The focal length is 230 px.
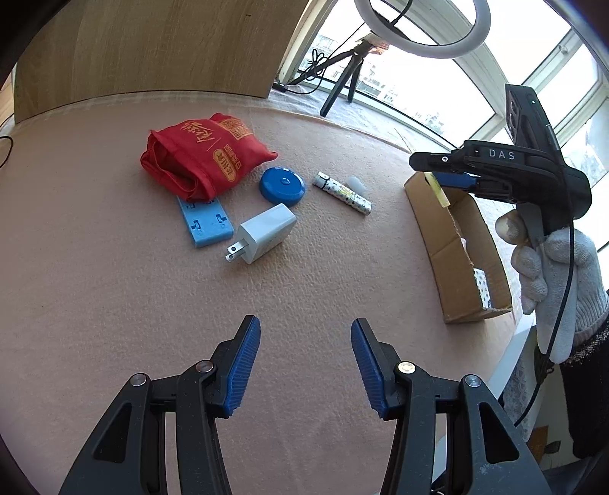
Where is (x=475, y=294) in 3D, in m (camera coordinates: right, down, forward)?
(0.212, 0.043, 0.234)

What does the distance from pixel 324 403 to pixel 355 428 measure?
42 millimetres

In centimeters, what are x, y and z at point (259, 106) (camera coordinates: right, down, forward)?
(-7.9, -25.8, 32.8)

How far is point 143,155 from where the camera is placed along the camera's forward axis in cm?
16.7

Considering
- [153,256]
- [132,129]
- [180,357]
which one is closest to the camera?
[180,357]

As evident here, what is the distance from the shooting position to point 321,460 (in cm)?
13.9

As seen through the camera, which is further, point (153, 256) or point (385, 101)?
point (385, 101)

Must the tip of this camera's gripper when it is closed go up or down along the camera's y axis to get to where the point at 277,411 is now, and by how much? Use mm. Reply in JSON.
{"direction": "down", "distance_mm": 80}

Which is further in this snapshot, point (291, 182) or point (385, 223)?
point (385, 223)

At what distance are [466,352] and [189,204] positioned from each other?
40.3 centimetres

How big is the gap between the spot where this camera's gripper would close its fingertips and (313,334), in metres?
0.069

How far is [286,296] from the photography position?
0.651 ft

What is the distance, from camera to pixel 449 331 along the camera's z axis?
10.63 inches

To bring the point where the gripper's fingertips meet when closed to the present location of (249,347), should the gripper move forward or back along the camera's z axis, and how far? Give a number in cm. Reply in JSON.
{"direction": "back", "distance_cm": 3.0}

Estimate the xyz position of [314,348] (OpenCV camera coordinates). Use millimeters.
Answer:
(8, 75, 187)

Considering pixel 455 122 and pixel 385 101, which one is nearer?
pixel 385 101

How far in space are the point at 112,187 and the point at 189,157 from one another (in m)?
0.094

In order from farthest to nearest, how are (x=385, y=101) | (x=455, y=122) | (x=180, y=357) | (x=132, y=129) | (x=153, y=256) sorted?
(x=455, y=122) → (x=385, y=101) → (x=132, y=129) → (x=153, y=256) → (x=180, y=357)

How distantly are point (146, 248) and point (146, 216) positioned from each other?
0.107ft

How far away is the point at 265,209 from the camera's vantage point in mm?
231

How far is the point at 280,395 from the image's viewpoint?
15.7 cm

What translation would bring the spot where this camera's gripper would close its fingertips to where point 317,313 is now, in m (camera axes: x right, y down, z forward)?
(0.010, 0.013, 0.072)

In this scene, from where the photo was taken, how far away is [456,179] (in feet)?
0.678

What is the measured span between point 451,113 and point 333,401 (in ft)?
3.246

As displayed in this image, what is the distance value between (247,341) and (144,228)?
0.148 metres

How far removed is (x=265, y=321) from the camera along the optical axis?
7.11 inches

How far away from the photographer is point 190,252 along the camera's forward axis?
0.586 ft
